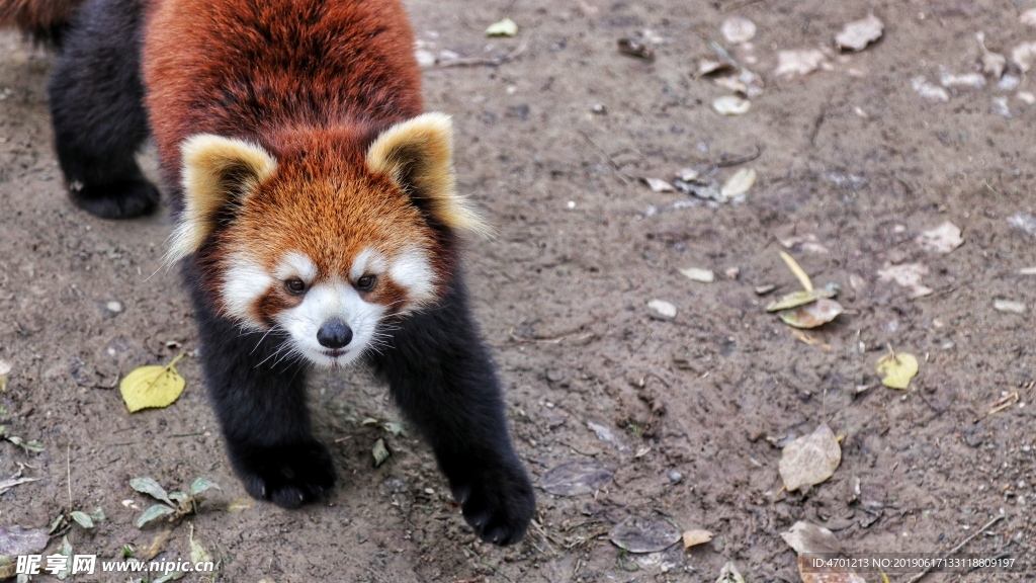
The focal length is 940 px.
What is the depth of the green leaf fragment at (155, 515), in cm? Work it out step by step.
Opposite edges: (135, 525), (174, 508)
True span ≈ 13.3 cm
Span in the image = √((174 − 135)² + (525 − 508)²) = 43 px
Depth = focal length × true span ÷ span in the image = 940 × 13.3 ÷ 43 = 290.7 cm
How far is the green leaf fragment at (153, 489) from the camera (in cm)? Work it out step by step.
Opposite edges: (129, 484), (171, 502)
True span ≈ 14.8 cm
Span in the image = √((171 − 129)² + (502 − 484)²) = 46 px
Depth = focal length × true span ÷ span in the image = 940 × 14.8 ÷ 46 = 302.4 cm
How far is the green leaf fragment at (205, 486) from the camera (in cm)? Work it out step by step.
Opposite edges: (190, 493), (220, 487)
True span ≈ 10.1 cm
Span in the image = √((220 − 190)² + (493 − 487)²) = 31 px
Depth = focal length × true span ÷ span in the image = 940 × 10.1 ÷ 31 = 306.3 cm
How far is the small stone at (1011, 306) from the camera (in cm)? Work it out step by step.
Opposite edges: (993, 304), (1026, 308)
True span ≈ 13.4 cm
Span in the image = √((1026 − 993)² + (308 − 304)²) = 33 px
Depth = focal length × true span ÷ span in the image = 940 × 13.4 ÷ 33 = 381.7 cm
